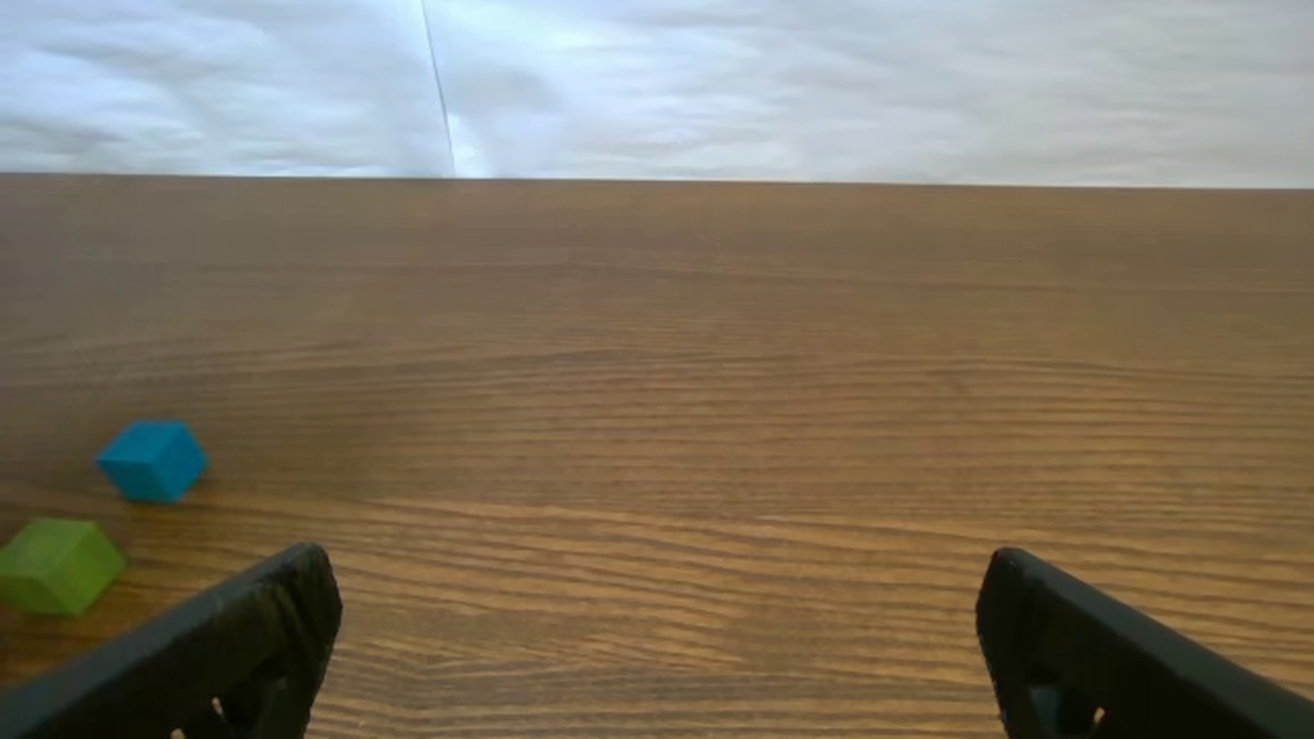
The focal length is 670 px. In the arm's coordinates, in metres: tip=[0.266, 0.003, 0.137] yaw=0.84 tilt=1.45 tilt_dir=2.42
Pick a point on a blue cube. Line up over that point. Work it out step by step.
Blue cube: at (152, 460)
Where the gripper would land: below the picture
Gap right in the picture ≈ -0.231 m
Gap up in the picture ≈ 0.153 m
Picture right, in the arm's axes = (cos(yaw), sin(yaw)) = (cos(0.84), sin(0.84)) = (0.667, 0.745)
Picture up, in the arm's axes = (-sin(yaw), cos(yaw)) = (-0.745, 0.667)
Move = gap right · picture right + gap up · picture up = -0.231 · (0.667, 0.745) + 0.153 · (-0.745, 0.667) = (-0.268, -0.070) m
Goal = tip + move = (0.266, 0.003) + (-0.268, -0.070) = (-0.002, -0.067) m
Distance to move = √((-0.268)² + (-0.070)²) = 0.277 m
Lined up before moving (within 0.02 m)? 0.277 ≥ 0.02, so no
